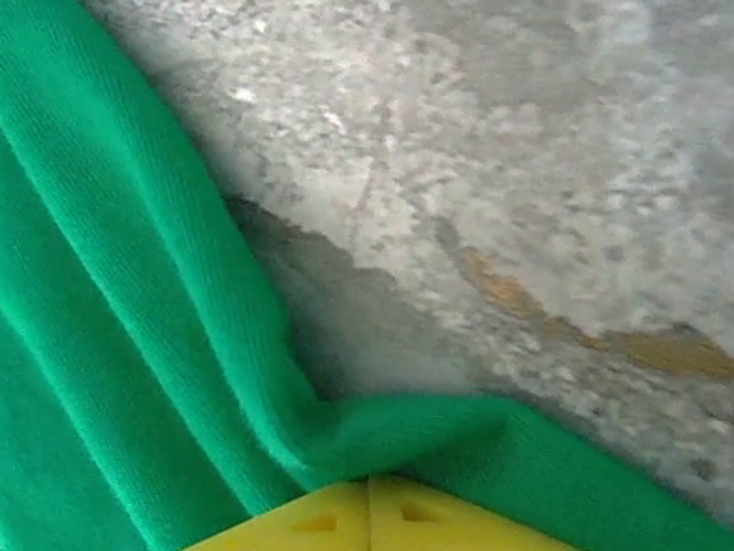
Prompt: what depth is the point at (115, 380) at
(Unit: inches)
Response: ~4.5 inches.

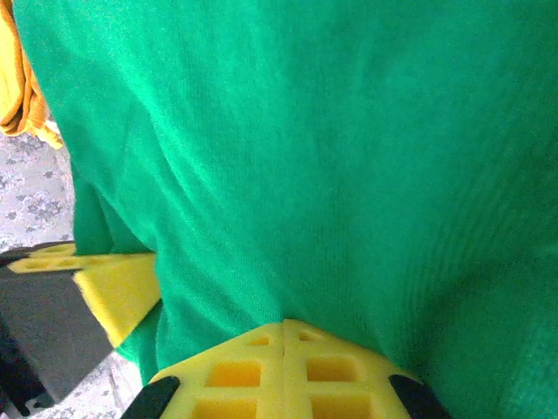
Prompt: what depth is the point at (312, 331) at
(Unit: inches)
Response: ~3.3 inches.

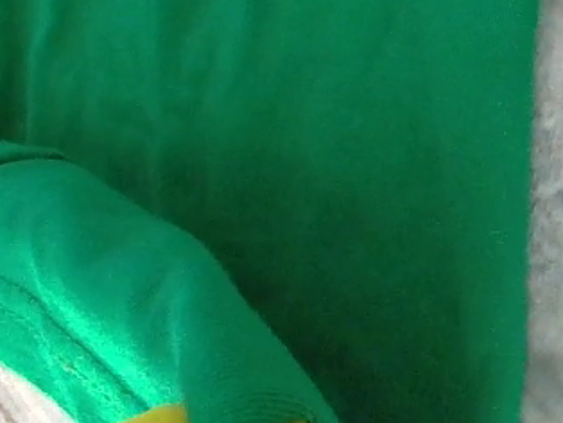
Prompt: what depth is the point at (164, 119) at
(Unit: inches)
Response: ~7.9 inches.

